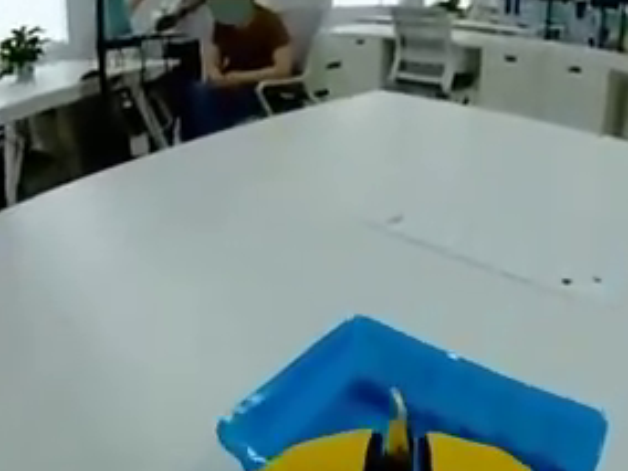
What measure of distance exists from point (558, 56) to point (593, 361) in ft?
7.47

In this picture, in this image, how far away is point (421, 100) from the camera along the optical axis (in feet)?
3.39

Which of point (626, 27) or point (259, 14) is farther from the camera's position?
point (626, 27)

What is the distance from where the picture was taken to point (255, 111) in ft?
6.77

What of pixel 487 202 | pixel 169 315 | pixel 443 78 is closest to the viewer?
pixel 169 315

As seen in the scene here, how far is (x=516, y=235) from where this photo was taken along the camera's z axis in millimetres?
471

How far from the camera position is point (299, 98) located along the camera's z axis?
218.9 centimetres

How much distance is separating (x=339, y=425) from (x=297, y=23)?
2.09 meters

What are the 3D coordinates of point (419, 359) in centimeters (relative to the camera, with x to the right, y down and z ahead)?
(6.0, 7.4, 26.7)

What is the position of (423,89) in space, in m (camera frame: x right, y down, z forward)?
(0.664, -0.906, 2.743)

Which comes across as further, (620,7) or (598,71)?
(620,7)

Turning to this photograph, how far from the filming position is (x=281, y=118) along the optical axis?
3.032 feet

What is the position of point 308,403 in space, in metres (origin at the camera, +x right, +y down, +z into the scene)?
(-0.006, 0.101, 0.271)

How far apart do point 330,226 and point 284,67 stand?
1701mm

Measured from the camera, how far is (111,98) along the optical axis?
190.8cm

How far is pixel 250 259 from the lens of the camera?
1.520 feet

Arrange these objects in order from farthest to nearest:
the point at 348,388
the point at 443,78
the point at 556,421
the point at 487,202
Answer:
the point at 443,78
the point at 487,202
the point at 348,388
the point at 556,421

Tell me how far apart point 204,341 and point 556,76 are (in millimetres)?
2371

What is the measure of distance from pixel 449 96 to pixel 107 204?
8.135 ft

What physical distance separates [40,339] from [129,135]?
2.13 meters

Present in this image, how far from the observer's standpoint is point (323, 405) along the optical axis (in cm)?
28.0

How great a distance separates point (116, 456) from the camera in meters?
0.26

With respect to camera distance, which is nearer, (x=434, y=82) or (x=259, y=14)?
(x=259, y=14)
